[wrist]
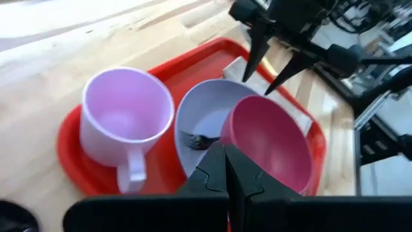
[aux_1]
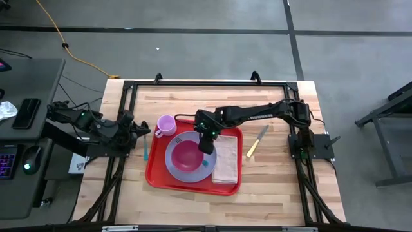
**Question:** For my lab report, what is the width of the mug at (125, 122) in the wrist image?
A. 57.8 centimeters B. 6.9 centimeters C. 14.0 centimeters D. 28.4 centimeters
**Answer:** B. 6.9 centimeters

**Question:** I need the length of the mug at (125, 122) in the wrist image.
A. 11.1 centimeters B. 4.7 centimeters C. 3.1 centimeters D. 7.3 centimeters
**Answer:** A. 11.1 centimeters

